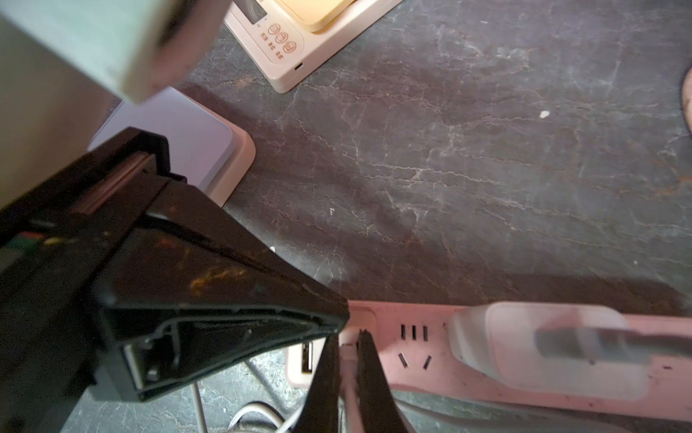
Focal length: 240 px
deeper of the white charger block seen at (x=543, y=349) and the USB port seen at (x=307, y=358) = The USB port.
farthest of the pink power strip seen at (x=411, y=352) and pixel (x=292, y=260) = Pixel (x=292, y=260).
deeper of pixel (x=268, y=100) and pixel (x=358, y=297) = Pixel (x=268, y=100).
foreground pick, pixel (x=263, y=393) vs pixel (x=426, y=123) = Pixel (x=263, y=393).
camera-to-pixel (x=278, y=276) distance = 89 mm.
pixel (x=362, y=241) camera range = 190 mm.
